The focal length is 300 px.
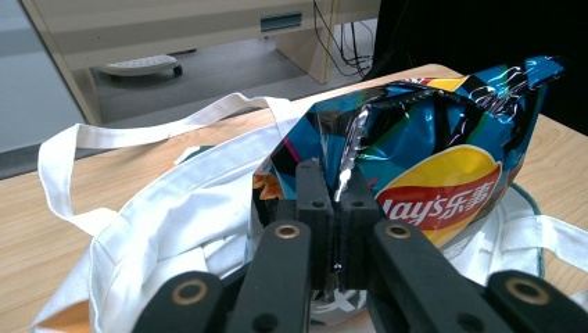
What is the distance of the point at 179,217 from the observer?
250 mm

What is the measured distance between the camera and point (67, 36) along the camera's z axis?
41.41 inches

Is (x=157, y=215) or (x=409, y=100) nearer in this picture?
(x=409, y=100)

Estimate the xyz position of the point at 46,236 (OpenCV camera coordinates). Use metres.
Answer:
(-0.236, 0.067, 0.284)

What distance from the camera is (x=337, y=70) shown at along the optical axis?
175.5cm

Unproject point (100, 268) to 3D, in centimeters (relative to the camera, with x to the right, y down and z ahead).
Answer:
(-12.1, 6.3, 18.6)

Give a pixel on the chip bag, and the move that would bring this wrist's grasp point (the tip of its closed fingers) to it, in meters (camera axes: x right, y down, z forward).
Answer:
[422,163], offset (0.037, -0.009, -0.004)

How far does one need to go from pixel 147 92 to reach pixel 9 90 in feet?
2.097

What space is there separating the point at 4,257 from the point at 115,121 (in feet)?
4.442

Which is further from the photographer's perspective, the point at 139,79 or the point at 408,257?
the point at 139,79

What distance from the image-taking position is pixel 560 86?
3.506 feet

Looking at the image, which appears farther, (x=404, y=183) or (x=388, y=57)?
(x=388, y=57)

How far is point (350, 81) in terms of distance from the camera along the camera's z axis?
174.4cm

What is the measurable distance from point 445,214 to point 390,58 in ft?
4.737

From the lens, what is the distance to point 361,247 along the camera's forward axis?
0.081 metres

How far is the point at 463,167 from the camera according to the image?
113 millimetres

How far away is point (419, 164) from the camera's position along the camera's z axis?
0.109 m

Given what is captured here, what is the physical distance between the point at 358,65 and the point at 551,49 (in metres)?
0.930

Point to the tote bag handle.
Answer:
(104, 135)
